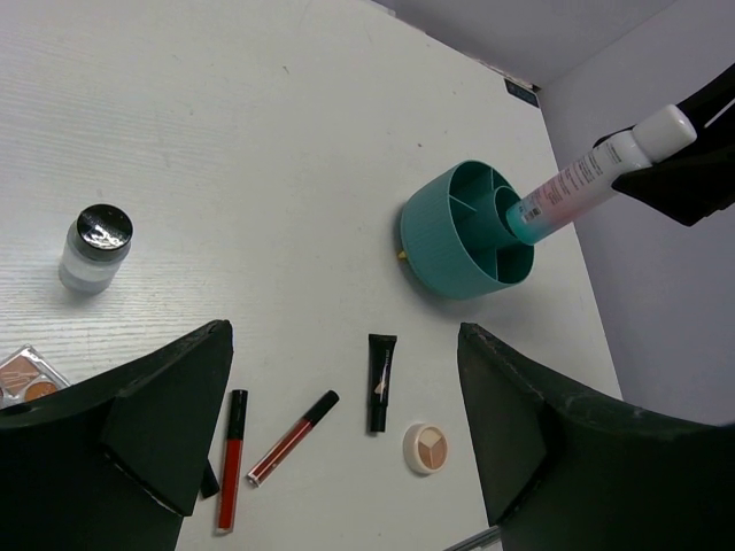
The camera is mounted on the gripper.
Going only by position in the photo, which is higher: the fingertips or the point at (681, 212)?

the point at (681, 212)

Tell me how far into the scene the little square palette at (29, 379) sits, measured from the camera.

290 millimetres

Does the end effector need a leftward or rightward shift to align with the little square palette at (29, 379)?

left

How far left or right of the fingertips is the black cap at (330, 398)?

left: 22 millimetres

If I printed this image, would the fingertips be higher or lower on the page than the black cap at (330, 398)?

higher

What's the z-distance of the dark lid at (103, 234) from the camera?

260 millimetres

